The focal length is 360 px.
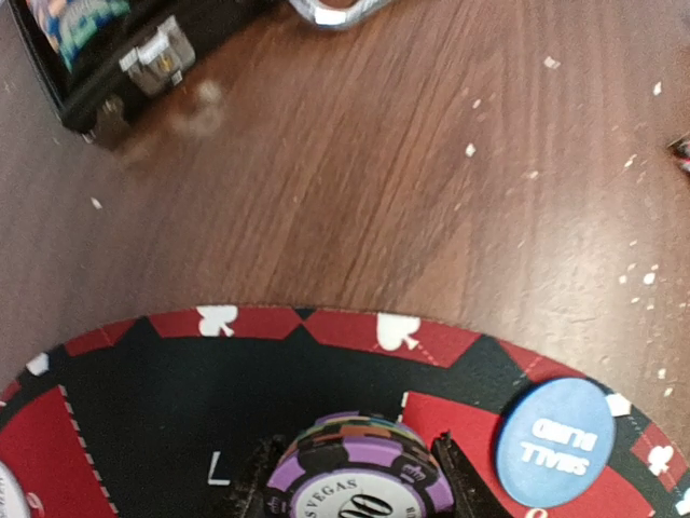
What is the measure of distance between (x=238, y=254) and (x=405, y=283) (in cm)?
5.7

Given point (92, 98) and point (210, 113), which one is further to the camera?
point (210, 113)

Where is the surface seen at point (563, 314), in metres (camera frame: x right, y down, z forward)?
(0.074, 0.016, 0.114)

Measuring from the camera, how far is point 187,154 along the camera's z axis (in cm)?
12.6

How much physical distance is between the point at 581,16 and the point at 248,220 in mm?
194

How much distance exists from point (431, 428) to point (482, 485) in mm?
42

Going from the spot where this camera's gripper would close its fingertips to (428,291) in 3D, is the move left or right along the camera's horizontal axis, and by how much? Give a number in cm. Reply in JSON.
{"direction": "right", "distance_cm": 2.3}

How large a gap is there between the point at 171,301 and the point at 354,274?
0.216 ft

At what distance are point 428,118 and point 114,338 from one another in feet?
0.471

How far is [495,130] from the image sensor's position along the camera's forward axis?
0.406ft

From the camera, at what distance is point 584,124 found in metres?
0.124

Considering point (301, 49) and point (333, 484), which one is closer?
point (333, 484)

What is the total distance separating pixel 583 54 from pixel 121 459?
0.267 meters

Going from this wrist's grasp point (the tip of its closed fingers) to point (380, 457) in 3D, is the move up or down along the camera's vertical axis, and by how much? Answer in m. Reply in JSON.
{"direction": "up", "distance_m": 0.017}

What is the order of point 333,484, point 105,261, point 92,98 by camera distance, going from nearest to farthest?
point 333,484, point 92,98, point 105,261

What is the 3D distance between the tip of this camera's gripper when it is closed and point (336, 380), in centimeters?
2.6

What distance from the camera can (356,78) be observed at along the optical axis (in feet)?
0.420

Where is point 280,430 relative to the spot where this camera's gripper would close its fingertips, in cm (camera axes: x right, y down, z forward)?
(-2.5, 0.0, 1.5)

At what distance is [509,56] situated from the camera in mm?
129

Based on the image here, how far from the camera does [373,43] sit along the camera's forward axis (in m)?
0.130

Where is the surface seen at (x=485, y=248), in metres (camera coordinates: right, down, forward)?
(0.044, -0.007, 0.118)

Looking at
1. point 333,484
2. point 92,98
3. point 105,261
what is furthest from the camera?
point 105,261

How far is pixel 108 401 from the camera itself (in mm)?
111

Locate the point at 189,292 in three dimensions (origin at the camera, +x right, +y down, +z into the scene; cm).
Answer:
(-5.8, 0.8, 11.8)

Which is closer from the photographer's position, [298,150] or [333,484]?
[333,484]

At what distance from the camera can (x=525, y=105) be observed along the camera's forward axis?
0.125 m

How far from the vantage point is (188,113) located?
0.421 feet
